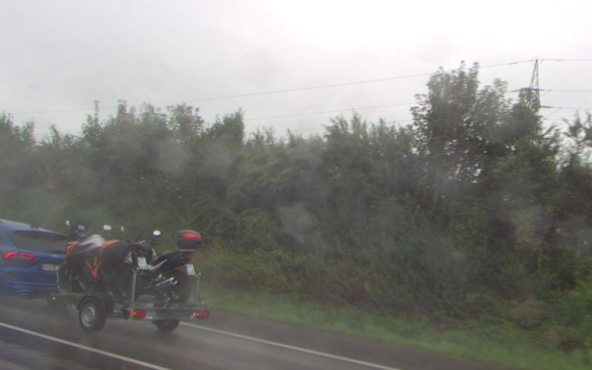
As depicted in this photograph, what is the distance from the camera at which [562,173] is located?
2036cm

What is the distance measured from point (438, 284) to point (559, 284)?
3.87 metres

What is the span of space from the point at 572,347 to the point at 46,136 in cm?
3050

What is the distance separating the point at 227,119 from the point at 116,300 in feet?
64.0

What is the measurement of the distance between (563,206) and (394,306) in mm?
6587

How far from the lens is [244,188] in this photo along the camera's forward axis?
26.0 metres

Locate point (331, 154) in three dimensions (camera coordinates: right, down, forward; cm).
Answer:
(142, -113, 2466)

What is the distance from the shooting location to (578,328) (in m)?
15.1

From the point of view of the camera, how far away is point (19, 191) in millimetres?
35503

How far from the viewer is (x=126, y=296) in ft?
33.0

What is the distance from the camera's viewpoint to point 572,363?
13.5 m

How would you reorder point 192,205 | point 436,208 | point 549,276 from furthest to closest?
point 192,205
point 436,208
point 549,276

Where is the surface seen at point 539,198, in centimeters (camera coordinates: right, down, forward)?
(802, 41, 1992)

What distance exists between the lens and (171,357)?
8.69 m

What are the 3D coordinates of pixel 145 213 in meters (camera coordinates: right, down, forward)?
(-6.29, 1.19, 26.53)

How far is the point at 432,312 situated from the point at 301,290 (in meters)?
4.41

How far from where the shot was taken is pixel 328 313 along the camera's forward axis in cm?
1719

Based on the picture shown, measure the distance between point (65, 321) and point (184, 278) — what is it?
9.02ft

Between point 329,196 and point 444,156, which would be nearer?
point 444,156

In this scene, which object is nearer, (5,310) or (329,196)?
(5,310)

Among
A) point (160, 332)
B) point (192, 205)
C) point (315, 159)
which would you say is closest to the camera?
point (160, 332)

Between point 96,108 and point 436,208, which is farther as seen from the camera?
point 96,108

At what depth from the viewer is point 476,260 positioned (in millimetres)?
18712
